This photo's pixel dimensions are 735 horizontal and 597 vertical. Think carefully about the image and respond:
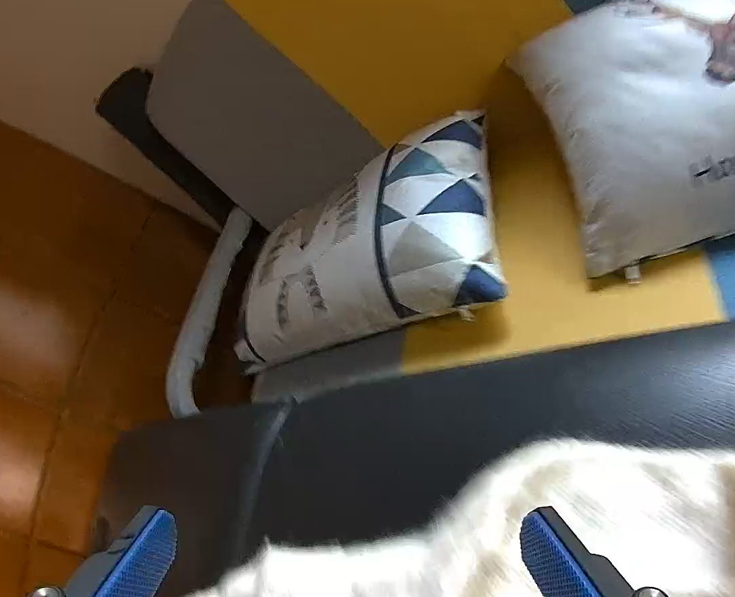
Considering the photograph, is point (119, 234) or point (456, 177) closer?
point (456, 177)

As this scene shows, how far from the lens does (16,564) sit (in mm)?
628

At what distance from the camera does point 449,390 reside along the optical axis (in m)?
0.22

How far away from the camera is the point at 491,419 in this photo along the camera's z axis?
193 millimetres

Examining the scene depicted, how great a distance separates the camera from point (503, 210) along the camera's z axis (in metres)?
0.53

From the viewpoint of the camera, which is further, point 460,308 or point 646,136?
point 460,308

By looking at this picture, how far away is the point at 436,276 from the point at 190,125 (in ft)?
2.12

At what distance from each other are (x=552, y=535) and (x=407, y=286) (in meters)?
0.41

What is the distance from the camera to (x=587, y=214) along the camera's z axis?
37.8 centimetres

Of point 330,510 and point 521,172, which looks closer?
point 330,510

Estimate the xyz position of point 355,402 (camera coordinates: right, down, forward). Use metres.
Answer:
(-0.008, 0.071, 0.276)

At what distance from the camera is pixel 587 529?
0.388 feet

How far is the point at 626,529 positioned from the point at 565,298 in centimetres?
32.4

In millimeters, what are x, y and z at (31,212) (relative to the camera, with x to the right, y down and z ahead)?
(-1026, -334, 969)

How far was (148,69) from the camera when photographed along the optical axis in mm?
803

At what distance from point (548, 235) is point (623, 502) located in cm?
38.8

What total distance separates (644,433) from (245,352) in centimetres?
68.7

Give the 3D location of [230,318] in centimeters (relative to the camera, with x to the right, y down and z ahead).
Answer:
(-28.1, 3.5, 82.5)

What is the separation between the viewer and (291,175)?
31.12 inches

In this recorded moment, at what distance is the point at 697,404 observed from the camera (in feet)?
0.40

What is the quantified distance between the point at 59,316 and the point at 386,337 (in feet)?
3.31

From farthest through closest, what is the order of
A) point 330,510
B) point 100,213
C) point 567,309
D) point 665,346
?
point 100,213
point 567,309
point 330,510
point 665,346

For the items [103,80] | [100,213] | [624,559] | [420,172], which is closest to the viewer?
[624,559]
